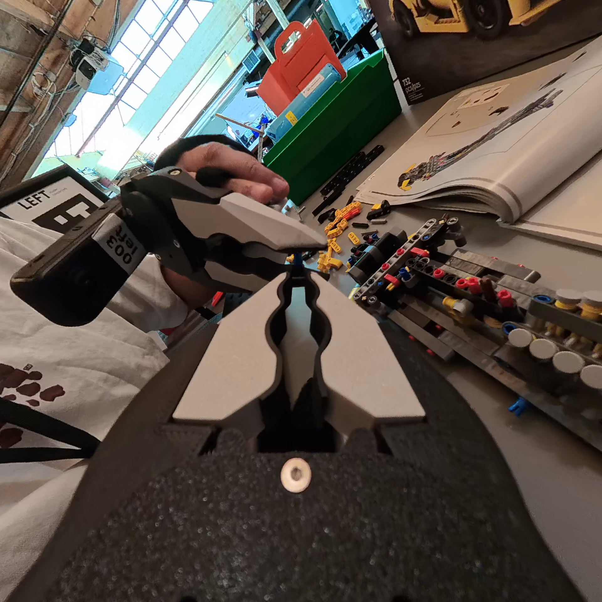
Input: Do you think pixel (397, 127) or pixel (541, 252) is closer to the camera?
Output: Pixel (541, 252).
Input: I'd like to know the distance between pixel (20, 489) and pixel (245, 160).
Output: 287 mm.
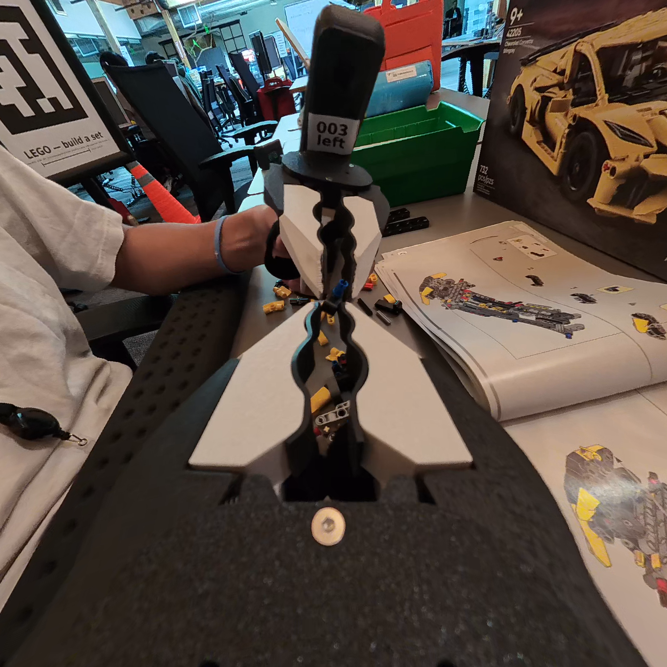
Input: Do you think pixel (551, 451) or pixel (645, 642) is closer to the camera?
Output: Pixel (645, 642).
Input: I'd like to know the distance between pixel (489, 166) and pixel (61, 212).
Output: 558 mm.
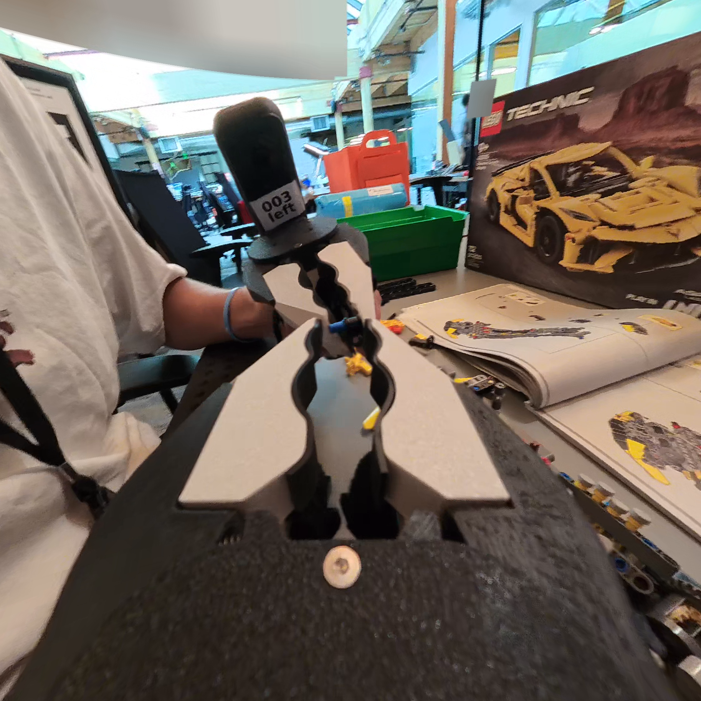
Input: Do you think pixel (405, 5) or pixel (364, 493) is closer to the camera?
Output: Pixel (364, 493).
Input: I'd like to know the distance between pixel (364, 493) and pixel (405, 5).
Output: 7075 mm.
